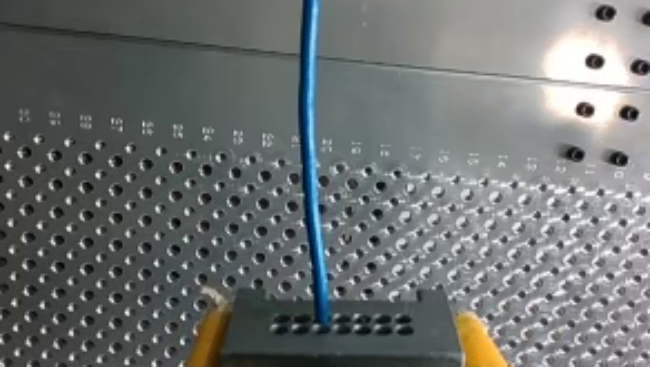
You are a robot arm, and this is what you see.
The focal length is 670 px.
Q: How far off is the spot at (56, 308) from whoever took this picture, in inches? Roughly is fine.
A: 19 inches
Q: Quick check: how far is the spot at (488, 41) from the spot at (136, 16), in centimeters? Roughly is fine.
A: 22 centimeters
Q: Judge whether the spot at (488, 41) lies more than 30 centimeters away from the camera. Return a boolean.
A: true
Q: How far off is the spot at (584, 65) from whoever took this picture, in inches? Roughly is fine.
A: 17 inches
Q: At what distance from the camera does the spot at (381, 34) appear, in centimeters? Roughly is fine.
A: 43 centimeters
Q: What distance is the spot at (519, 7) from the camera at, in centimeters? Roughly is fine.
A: 43 centimeters
